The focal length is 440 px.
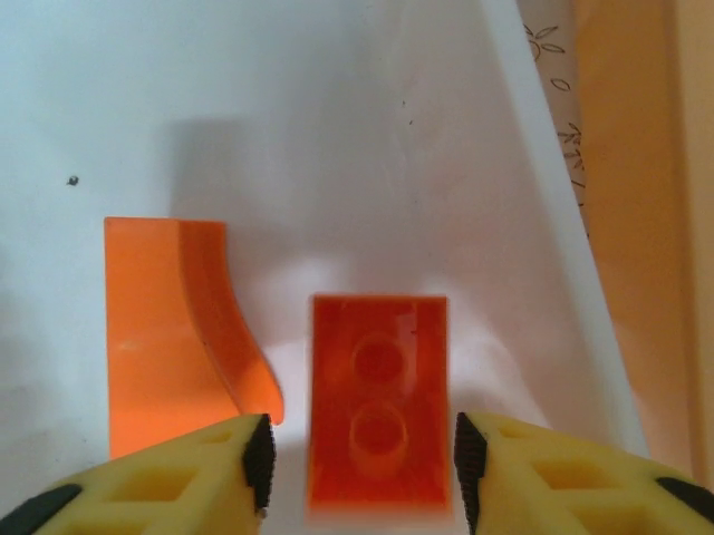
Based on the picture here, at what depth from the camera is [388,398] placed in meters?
0.114

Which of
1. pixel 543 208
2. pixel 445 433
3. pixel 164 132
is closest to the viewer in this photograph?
pixel 543 208

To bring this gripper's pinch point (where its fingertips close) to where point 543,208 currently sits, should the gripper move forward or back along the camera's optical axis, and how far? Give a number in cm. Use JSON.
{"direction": "back", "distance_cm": 2.1}

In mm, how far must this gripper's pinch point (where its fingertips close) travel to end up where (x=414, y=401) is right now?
25

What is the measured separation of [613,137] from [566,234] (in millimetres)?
53

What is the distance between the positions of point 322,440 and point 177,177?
0.297 ft

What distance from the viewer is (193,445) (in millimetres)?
74

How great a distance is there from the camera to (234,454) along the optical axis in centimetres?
7.2

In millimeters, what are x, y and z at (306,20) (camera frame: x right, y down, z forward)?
(-16, -75, 131)

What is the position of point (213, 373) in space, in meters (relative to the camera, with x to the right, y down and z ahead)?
(-0.036, 0.026, 0.107)

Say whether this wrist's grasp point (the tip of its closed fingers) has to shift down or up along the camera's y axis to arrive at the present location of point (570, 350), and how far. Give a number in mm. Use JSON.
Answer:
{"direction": "up", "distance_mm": 20}

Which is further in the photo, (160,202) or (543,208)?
(160,202)

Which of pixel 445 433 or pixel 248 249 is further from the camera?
pixel 248 249

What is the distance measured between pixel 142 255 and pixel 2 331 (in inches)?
2.96

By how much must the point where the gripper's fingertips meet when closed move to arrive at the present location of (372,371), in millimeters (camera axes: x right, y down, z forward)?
(2, -8, 21)

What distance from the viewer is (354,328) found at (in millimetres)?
116

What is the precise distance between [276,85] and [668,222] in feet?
0.360

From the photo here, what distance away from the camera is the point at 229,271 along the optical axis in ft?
0.449

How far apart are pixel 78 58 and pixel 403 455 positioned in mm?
153

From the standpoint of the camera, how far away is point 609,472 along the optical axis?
0.214 feet

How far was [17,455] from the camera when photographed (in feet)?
0.460

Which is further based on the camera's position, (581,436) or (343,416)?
(343,416)

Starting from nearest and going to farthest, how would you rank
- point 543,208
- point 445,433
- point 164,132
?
point 543,208
point 445,433
point 164,132

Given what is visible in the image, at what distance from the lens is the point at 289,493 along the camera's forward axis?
141 mm

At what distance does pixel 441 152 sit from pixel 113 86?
0.105 m

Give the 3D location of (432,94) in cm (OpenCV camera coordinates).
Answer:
(2.2, -5.3, 13.4)

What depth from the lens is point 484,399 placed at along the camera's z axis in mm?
139
